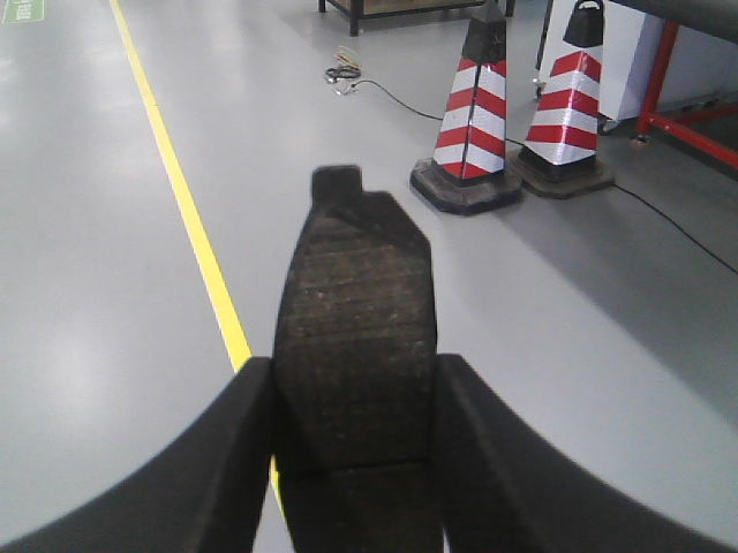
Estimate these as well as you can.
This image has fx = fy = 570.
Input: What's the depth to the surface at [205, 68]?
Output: 10.6 ft
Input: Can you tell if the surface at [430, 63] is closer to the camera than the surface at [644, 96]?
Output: Nope
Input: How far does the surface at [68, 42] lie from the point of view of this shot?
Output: 11.9 ft
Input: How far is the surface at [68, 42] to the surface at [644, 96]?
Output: 10.9 ft
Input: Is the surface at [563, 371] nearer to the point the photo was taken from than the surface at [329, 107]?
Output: Yep
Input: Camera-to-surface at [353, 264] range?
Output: 0.4 ft
